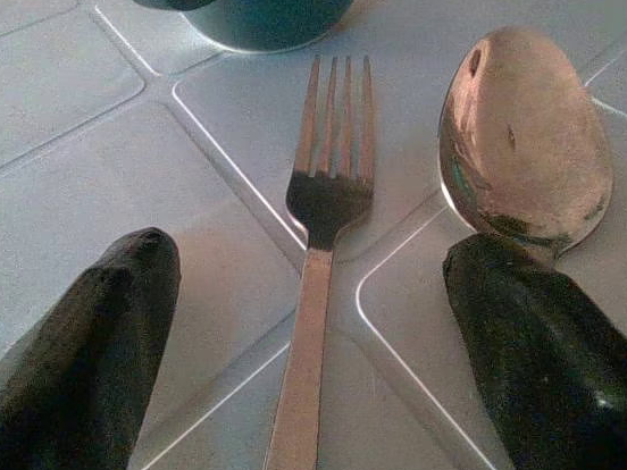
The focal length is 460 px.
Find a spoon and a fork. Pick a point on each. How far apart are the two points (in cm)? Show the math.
Spoon: pixel (525, 148), depth ~ 11.1 cm
Fork: pixel (320, 243), depth ~ 11.4 cm
Gap across the image ~ 5.5 cm
Depth gap = 11.4 - 11.1 = 0.3 cm
Distance = sqrt(gap across the image**2 + depth gap**2) = sqrt(5.5**2 + 0.3**2) = 5.5 cm
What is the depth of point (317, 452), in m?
0.086
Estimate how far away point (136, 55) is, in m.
0.176
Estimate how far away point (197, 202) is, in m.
0.124
